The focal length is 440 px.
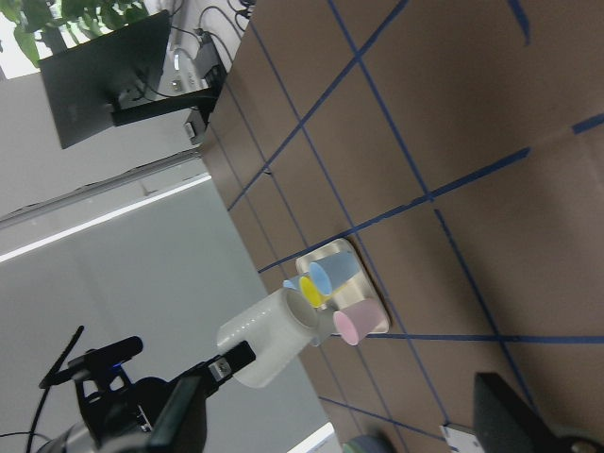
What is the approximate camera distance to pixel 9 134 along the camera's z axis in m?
2.359

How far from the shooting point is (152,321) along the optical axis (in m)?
2.397

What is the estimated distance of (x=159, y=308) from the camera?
2426 millimetres

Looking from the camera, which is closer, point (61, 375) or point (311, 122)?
point (61, 375)

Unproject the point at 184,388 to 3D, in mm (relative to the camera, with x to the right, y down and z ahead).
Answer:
(-37, 51, 137)

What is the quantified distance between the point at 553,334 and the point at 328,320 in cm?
57.5

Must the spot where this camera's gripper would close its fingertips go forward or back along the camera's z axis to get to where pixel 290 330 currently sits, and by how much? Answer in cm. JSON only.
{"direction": "forward", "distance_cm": 36.4}

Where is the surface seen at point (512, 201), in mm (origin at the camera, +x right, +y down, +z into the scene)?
(258, -31, 542)

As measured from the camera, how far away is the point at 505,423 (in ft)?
0.398

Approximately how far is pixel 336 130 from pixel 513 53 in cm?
36.6

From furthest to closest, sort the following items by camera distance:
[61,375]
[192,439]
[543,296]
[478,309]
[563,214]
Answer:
[478,309], [543,296], [563,214], [61,375], [192,439]

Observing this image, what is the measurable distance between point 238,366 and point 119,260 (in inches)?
84.02

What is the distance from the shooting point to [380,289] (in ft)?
2.905

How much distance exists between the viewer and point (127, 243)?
243.6 centimetres

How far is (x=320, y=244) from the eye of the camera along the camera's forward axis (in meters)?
1.028

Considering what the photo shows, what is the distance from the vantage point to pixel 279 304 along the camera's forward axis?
530 mm

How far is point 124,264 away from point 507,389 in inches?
98.83

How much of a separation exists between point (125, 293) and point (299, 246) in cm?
160.3

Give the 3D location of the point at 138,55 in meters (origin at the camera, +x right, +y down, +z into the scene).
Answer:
(-0.435, -0.450, 1.151)

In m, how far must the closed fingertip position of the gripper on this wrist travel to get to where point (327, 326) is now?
0.927

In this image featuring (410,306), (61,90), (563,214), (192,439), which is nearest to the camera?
(192,439)

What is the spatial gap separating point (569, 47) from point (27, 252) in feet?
8.219

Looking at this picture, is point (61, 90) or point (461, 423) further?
point (61, 90)

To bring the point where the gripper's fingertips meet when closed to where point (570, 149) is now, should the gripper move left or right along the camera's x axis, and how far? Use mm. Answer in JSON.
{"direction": "right", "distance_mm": 266}

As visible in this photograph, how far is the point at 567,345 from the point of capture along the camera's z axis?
56.0cm

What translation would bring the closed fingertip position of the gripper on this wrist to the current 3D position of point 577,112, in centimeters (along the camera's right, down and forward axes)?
(26.1, -17.1, 27.6)

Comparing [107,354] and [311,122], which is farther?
[311,122]
